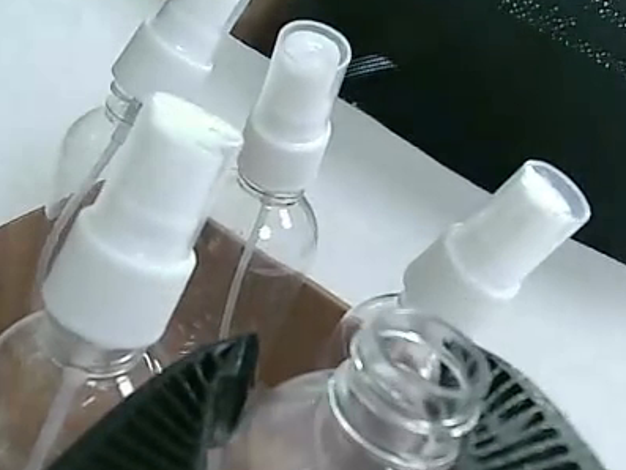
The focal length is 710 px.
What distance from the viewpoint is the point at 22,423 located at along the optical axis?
0.131m

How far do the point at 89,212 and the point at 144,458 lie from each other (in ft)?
0.153

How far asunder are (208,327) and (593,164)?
1.339 ft

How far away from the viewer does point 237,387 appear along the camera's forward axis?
11.5 cm

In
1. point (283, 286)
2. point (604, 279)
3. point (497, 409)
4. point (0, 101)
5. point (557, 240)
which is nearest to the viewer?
point (497, 409)

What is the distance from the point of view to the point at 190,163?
0.366 ft

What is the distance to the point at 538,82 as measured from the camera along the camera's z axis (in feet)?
1.745

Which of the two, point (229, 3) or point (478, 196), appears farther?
point (478, 196)

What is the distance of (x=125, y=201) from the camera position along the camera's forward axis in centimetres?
11.5

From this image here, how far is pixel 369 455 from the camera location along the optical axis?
11.6 cm

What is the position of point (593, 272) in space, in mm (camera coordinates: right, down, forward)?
(189, 25, 478)

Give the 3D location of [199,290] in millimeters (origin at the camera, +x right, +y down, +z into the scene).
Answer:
(-35, 17, 218)

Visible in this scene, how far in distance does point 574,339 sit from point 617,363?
0.089 ft

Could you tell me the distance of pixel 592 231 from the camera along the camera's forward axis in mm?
561

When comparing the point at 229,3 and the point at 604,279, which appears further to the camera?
the point at 604,279

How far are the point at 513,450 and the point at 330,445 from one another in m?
0.033

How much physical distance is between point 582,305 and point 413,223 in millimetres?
117

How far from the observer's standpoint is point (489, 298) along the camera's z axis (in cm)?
15.6

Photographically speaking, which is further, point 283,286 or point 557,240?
point 283,286

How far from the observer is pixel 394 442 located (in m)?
0.114

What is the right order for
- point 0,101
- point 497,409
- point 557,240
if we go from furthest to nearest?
point 0,101 → point 557,240 → point 497,409

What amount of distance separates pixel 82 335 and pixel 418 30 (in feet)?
1.671

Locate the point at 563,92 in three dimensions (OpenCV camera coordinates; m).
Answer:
(0.185, -0.105, 0.524)
